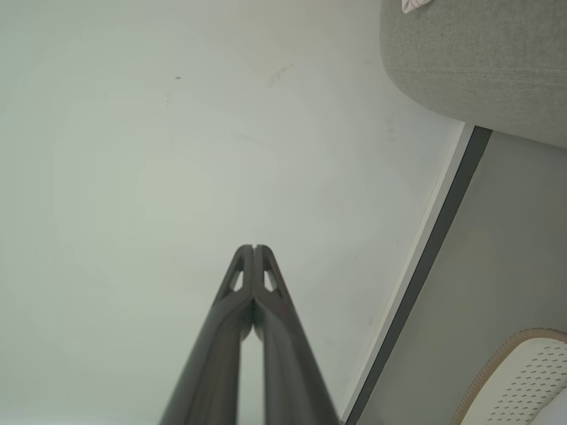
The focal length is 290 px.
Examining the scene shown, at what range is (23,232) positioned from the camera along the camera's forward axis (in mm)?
540

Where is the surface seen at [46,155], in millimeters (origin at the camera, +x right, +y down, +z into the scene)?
(-434, -107, 494)

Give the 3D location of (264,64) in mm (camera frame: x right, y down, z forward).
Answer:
(-33, -242, 489)

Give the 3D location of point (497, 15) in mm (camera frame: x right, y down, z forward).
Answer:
(137, -127, 197)

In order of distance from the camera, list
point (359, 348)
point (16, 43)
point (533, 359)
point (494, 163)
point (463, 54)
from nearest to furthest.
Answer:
point (463, 54) < point (533, 359) < point (16, 43) < point (494, 163) < point (359, 348)

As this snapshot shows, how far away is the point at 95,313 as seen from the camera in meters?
0.644

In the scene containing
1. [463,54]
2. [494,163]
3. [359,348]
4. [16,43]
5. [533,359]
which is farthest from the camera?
[359,348]

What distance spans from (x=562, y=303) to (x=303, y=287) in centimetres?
44.9

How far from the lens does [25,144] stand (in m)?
0.480

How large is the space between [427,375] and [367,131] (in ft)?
1.946

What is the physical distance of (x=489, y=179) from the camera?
1.959ft

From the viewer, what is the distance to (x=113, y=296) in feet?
2.072

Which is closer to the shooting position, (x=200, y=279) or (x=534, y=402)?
(x=534, y=402)

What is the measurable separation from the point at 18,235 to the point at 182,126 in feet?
1.396

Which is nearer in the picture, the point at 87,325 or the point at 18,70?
the point at 18,70

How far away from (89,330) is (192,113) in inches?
23.64

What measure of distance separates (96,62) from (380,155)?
0.520 metres

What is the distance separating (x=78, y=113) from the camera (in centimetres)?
47.6

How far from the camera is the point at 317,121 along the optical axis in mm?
537

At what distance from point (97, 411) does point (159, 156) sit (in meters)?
0.845

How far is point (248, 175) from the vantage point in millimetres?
559

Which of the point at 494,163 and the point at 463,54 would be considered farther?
the point at 494,163

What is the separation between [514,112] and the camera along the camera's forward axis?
0.231 metres
